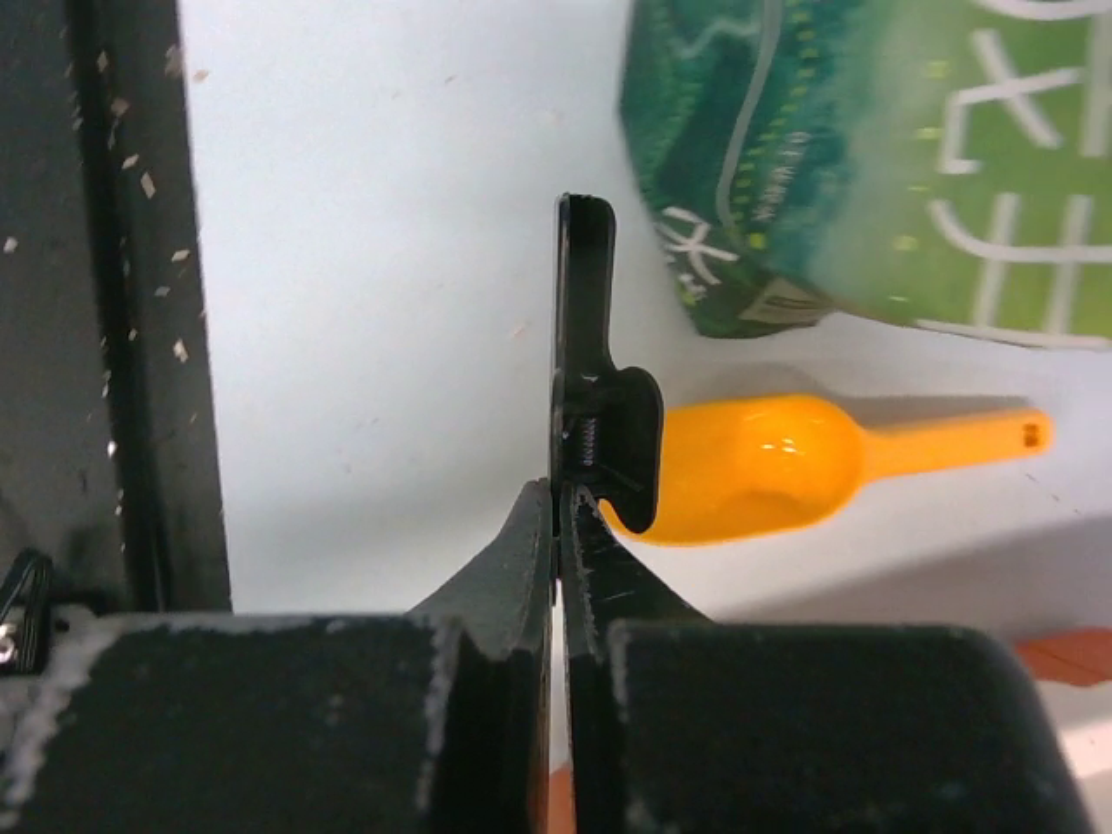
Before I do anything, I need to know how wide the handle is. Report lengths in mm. 22
